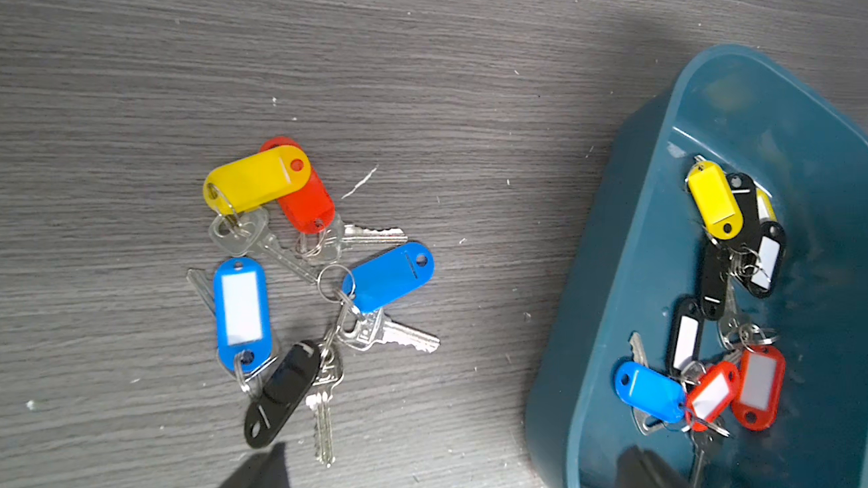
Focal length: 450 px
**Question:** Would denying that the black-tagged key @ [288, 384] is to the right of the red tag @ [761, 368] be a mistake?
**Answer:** no

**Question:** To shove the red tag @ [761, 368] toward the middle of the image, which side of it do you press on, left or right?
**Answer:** right

